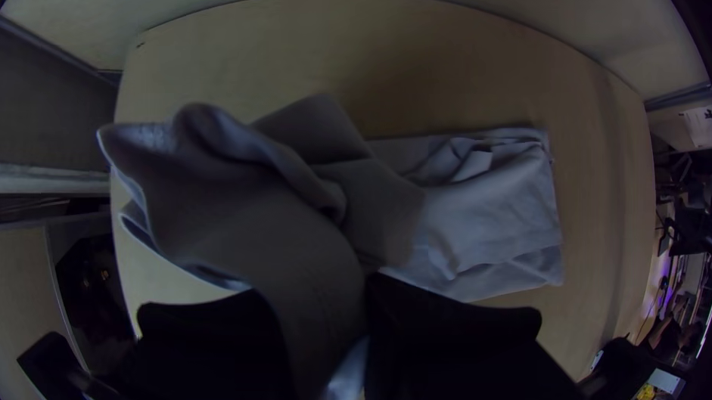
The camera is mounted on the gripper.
What distance separates the surface at (394,153) from the camera (metres)?
Answer: 0.271 m
How far into the scene is the surface at (447,197), counting from the camera (metres)?
Answer: 0.269 m
I'd like to know the distance between the surface at (418,113) and the surface at (394,153). Give it in metres.
Answer: 0.057 m
In this picture, how far from the camera is the surface at (174,42) (metres)?
Answer: 0.243 m
how far away is the surface at (450,122) from the camera in this shot
Give it in metres.
Answer: 0.284 m
Depth estimate for the surface at (243,118), please. Give it in metres.
Answer: 0.256 m
Estimate the distance from the camera to the surface at (418,113). Give it in metres.
Answer: 0.279 m
At what distance from the camera does the surface at (422,88) appear (metres)?
Answer: 0.280 m
